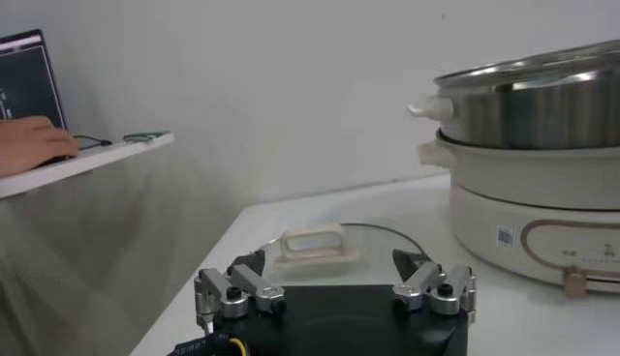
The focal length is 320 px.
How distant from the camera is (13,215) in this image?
848mm

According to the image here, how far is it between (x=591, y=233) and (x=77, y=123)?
0.964 m

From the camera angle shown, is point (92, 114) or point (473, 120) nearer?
point (473, 120)

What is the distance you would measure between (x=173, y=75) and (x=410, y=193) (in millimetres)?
575

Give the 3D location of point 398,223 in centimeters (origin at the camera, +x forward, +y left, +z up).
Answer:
(52.9, -14.2, -7.1)

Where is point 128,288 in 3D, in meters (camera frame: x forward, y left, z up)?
(0.889, 0.520, -0.303)

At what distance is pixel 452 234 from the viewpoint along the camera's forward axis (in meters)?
0.463

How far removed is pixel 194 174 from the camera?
77.2cm

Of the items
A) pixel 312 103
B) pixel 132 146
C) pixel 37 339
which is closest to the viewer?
pixel 132 146

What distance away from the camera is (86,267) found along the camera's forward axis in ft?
2.885

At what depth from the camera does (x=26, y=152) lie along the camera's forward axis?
0.407 metres

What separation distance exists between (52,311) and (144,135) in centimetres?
75.1

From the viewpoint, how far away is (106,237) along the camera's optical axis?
846mm

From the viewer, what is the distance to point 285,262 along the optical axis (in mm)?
424

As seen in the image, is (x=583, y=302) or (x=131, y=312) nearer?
(x=583, y=302)

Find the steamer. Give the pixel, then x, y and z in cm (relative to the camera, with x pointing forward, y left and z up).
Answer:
(542, 145), at (27.8, -20.3, 3.1)

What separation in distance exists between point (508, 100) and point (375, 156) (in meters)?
0.432

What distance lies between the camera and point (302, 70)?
67.9cm
